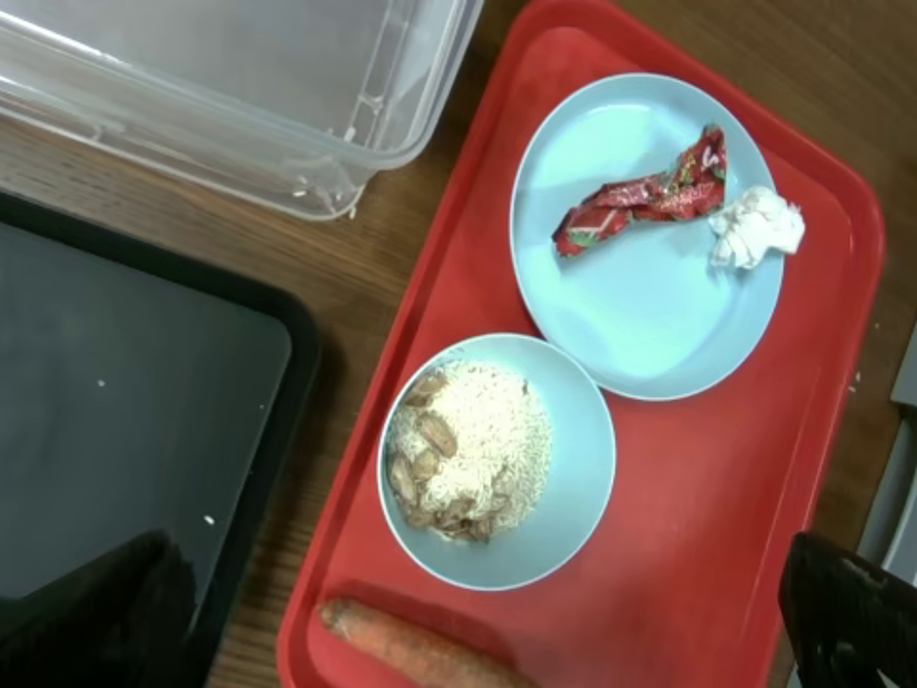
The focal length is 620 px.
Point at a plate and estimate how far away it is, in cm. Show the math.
Position in the image: (658, 318)
Edges: (624, 74), (665, 399)
Size in pixels = sqrt((665 - 624)**2 + (399 - 74)**2) = 328 px
Real size ~ 18.4 cm
Distance from the camera = focal length * real size / size in pixels = 620 * 18.4 / 328 = 34.8 cm
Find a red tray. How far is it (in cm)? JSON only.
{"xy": [652, 614], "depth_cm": 37.3}
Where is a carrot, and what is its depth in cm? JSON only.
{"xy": [402, 648], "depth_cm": 29.6}
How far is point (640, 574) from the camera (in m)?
0.37
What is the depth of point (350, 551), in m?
0.31
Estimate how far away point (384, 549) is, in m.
0.31
